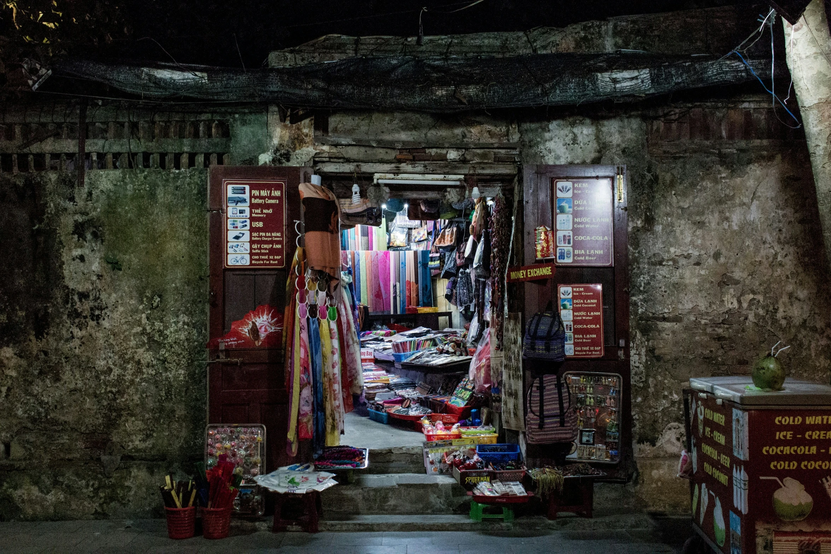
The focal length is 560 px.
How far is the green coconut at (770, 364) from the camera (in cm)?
347.3
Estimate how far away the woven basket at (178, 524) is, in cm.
482.0
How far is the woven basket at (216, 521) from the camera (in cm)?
483.6
